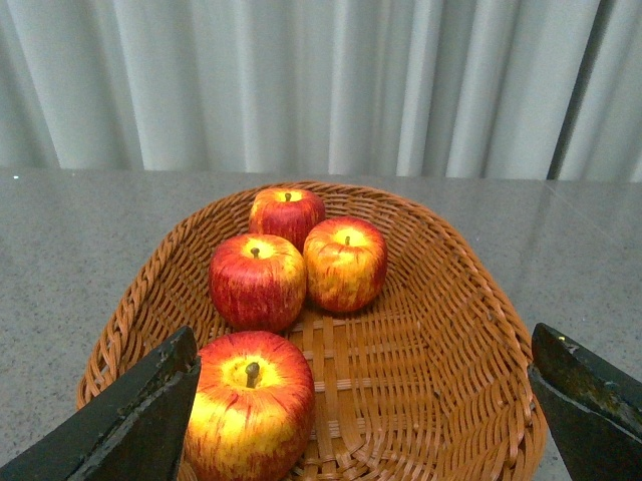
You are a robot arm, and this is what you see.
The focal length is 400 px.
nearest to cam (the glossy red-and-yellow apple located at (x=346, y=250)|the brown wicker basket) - the brown wicker basket
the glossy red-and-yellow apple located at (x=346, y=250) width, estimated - 6.1 centimeters
